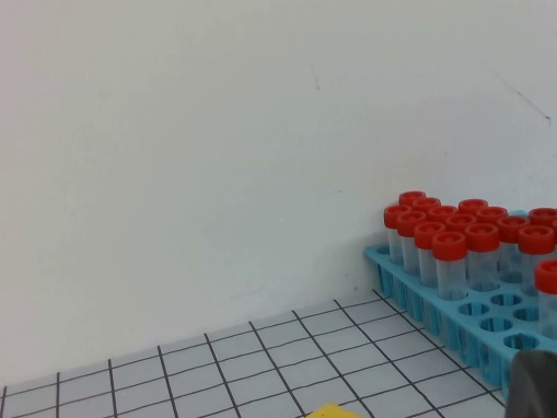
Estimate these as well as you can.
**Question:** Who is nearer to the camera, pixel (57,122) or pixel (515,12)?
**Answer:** Pixel (57,122)

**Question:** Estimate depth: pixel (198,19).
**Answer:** 23.3 in

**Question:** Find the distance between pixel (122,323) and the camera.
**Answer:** 25.4 in

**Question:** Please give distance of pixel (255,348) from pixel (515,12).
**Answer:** 17.3 in

